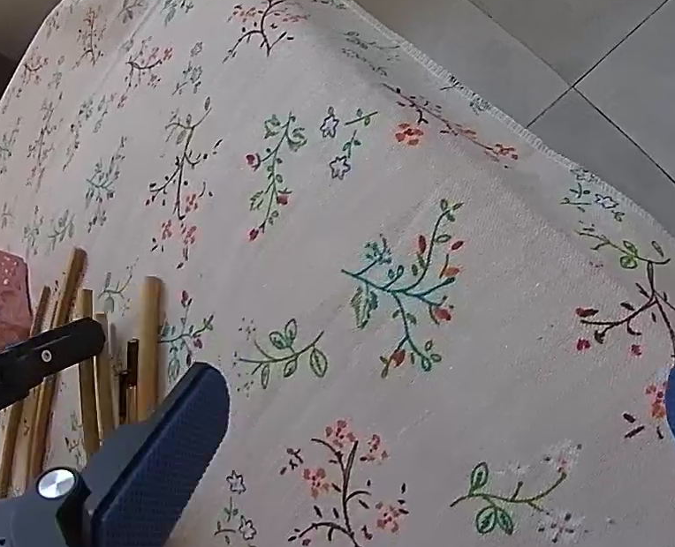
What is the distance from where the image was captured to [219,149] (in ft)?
0.806

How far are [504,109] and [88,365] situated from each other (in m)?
0.393

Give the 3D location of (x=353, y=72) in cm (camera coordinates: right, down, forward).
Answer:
(0.5, -8.1, 21.1)

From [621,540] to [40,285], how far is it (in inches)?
14.22

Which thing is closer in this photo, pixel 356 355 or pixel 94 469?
pixel 94 469

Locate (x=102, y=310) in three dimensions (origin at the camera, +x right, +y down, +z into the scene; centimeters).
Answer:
(-13.1, 2.3, 28.1)

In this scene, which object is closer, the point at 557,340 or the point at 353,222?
the point at 557,340

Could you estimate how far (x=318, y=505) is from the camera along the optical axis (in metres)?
0.179

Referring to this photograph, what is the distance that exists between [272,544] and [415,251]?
0.400 feet

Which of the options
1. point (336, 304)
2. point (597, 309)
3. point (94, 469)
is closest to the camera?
point (94, 469)

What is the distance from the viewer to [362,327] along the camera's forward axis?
0.592ft

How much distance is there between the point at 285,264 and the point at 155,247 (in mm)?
89

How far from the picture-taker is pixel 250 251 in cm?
21.8

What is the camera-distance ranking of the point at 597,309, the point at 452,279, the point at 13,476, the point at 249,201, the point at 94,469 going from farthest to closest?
the point at 13,476, the point at 249,201, the point at 452,279, the point at 597,309, the point at 94,469

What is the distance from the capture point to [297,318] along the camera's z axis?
0.648ft

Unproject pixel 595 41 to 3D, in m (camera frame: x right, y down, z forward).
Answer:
(0.224, -0.207, 0.413)

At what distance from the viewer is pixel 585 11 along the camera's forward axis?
0.422 m

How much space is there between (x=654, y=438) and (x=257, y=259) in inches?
6.10

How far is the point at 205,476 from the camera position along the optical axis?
0.213 metres

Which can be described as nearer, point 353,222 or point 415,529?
point 415,529

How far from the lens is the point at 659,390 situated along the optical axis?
0.122 metres

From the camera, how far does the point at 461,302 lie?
0.529ft

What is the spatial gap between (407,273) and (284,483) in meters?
0.089
